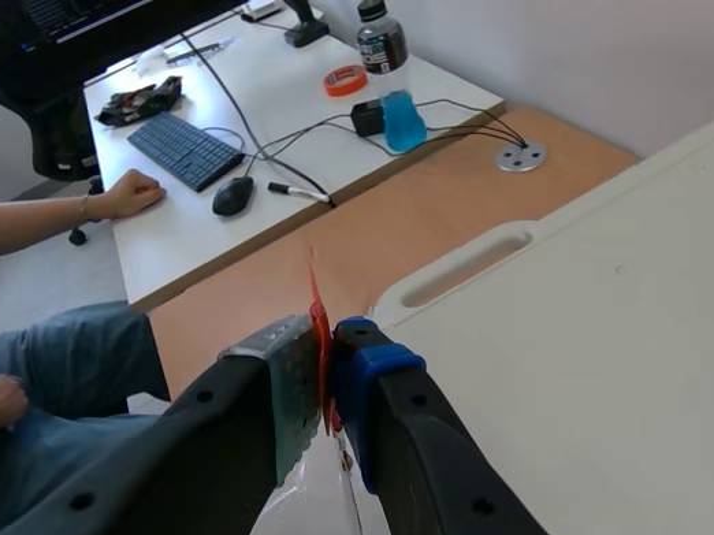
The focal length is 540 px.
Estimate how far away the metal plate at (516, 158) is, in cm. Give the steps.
Actual span: about 7.2 cm
Edges: (497, 156), (546, 156)
Apparent span = 546 - 497 = 49 px
Depth = focal length * actual span / apparent span = 540 * 7.2 / 49 = 79.3 cm
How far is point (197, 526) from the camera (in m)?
0.079
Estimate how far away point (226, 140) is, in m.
1.073
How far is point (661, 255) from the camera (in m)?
0.324
